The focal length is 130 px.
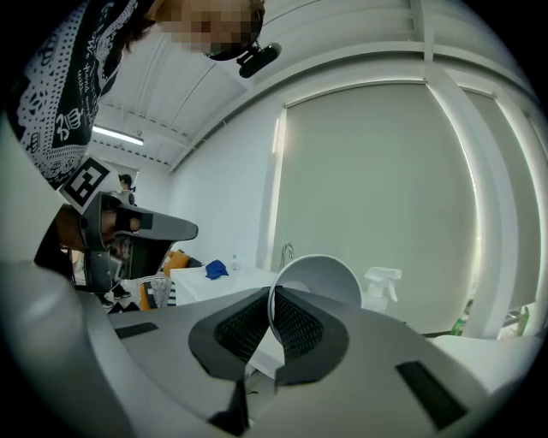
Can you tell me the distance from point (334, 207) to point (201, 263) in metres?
1.479

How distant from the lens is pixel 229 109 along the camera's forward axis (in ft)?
4.565

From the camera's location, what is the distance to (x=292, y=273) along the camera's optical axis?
11.9 centimetres

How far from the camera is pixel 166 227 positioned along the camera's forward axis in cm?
13.3

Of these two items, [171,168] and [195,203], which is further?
[171,168]

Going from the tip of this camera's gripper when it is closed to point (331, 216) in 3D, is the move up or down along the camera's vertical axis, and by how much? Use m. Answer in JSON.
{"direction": "up", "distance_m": 0.107}

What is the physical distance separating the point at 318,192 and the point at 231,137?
138.9cm

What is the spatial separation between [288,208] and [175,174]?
355.8cm

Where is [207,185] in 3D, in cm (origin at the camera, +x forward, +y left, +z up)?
(157.7, 89.4, 52.3)

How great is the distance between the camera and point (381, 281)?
190 mm

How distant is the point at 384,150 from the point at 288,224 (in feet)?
2.974

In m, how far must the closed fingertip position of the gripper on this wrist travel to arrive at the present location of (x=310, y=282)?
0.050

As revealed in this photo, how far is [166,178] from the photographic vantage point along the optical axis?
3076mm

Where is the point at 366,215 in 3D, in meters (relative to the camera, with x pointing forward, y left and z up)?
(0.703, -0.586, 0.055)

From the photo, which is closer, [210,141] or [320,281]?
[320,281]

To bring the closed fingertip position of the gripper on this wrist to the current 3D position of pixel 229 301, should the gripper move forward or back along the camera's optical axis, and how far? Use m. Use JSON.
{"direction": "back", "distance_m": 0.031}

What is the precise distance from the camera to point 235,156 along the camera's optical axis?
131.5cm

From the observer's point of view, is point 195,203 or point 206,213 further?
point 195,203

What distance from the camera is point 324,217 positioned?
85.5 cm

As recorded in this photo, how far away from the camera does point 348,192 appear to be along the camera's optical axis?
2.560ft

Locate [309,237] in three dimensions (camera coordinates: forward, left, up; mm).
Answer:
(898, -256, -98)

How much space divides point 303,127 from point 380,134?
68.9cm

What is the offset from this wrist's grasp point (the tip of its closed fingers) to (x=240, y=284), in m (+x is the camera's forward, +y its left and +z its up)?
(0.592, 0.191, -0.303)

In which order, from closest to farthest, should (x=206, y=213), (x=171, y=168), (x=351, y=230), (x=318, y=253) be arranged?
(x=351, y=230) → (x=318, y=253) → (x=206, y=213) → (x=171, y=168)

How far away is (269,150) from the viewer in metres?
1.028

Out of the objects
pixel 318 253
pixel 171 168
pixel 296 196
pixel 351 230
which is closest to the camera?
pixel 351 230
